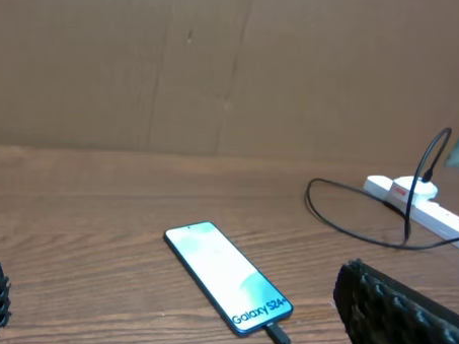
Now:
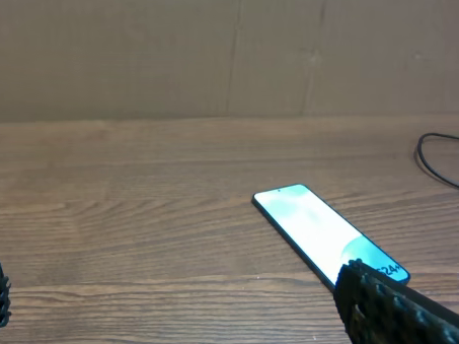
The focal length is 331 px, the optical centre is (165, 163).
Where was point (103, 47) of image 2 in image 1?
[26, 73]
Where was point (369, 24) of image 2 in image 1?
[272, 81]
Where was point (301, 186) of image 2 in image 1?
[209, 223]
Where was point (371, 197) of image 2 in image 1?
[267, 235]
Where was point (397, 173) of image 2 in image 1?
[290, 213]
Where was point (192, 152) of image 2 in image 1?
[109, 186]
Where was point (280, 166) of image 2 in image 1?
[192, 204]
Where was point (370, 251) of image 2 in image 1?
[263, 285]
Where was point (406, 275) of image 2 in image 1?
[290, 307]
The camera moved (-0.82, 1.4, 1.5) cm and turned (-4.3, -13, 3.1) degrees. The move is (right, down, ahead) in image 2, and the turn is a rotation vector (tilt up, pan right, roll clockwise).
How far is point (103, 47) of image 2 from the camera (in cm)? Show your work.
Match in image 1: (26, 73)
Lens distortion: small
With the camera's turn undone = (26, 73) rotated by (4.3, 13, -3.1) degrees = (101, 58)
Disparity in y = 58 - 47 = 11 px
Pixels from centre = 58 - 163 = -105 px
Depth = (focal length · move down - pixels from centre · move ahead) / disparity = (331 · 1.4 - (-105) · 1.5) / 11 = (463.4 - (-157.5)) / 11 = 620.9 / 11 = 56.4 cm
